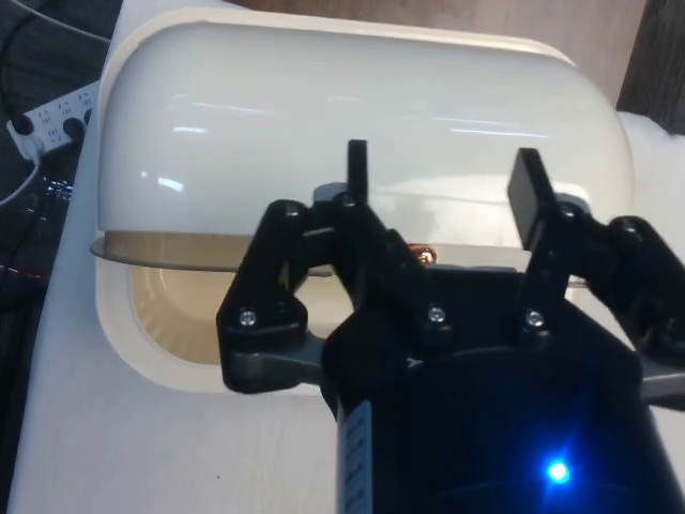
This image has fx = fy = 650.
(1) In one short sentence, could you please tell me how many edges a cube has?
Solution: A cube has twelve edges.
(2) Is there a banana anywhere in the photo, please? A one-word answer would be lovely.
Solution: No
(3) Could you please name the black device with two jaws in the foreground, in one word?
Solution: Gripper
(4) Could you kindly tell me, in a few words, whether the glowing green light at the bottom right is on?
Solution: It's on, but it's blue.
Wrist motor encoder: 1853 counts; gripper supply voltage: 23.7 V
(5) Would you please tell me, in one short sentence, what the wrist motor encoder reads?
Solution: The wrist motor encoder reads 1853 counts.
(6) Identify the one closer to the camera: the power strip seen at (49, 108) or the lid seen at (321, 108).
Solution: The lid
